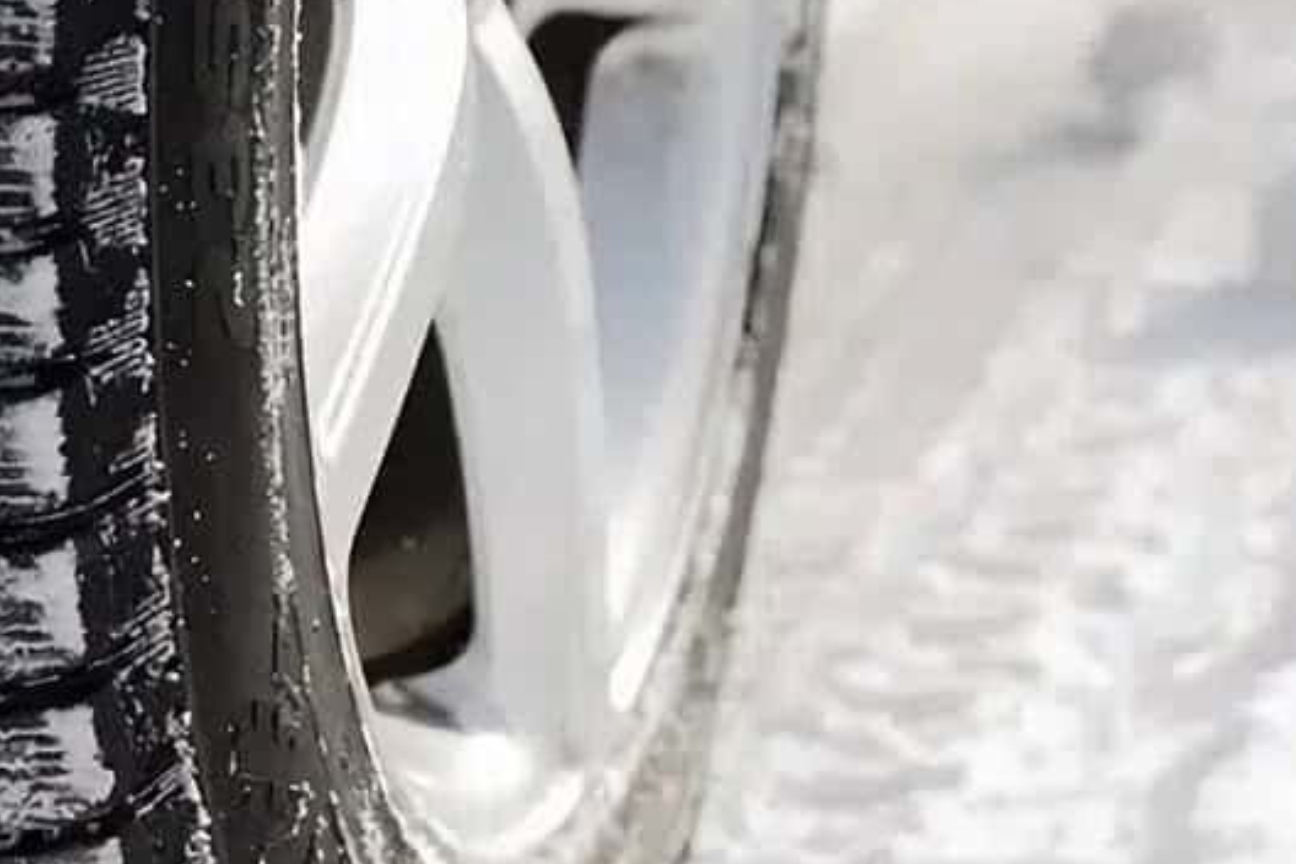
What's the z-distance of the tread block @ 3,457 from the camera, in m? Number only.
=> 0.624
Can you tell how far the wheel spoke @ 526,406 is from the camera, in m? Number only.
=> 0.855
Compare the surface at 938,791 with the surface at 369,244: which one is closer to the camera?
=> surface at 369,244
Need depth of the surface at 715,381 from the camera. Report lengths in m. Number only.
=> 0.975
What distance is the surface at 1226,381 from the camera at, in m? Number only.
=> 1.089
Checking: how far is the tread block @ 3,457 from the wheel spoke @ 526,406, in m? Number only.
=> 0.242
